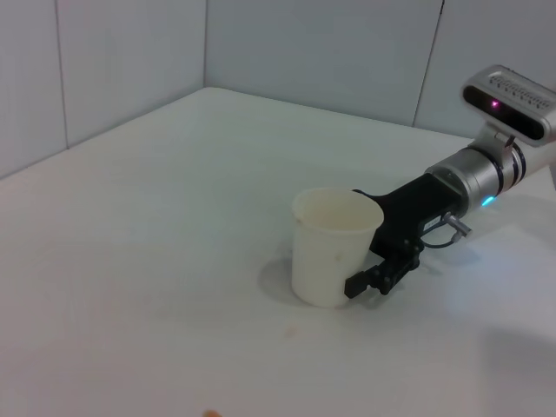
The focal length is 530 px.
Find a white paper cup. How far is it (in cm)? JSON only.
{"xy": [339, 221], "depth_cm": 44.4}
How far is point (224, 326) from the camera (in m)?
0.404
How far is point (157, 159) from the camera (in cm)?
66.8
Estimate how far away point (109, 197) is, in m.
0.565
